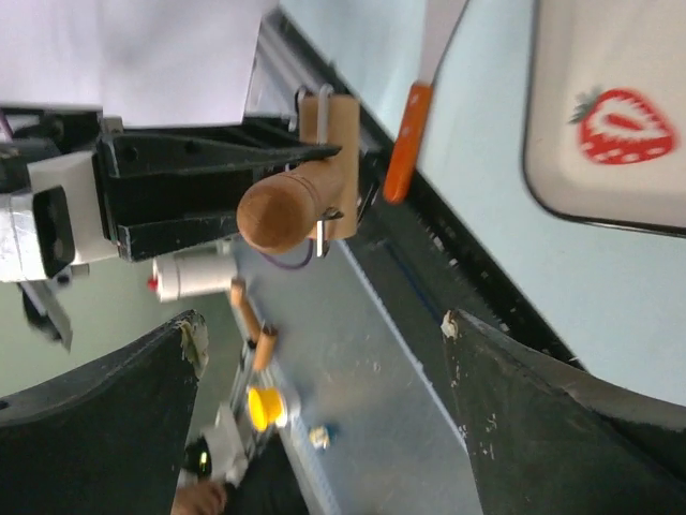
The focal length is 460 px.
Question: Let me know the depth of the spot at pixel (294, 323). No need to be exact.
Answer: The estimated depth of the spot at pixel (294, 323) from the camera is 76cm.

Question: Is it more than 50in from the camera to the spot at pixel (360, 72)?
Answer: no

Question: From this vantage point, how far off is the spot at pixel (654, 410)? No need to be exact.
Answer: Along the camera's viewing axis, the spot at pixel (654, 410) is 7cm out.

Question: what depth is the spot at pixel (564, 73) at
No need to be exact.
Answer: The spot at pixel (564, 73) is at a depth of 32cm.

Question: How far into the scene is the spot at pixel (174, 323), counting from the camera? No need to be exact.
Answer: The distance from the camera to the spot at pixel (174, 323) is 12cm.

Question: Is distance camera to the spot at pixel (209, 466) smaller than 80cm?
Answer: no

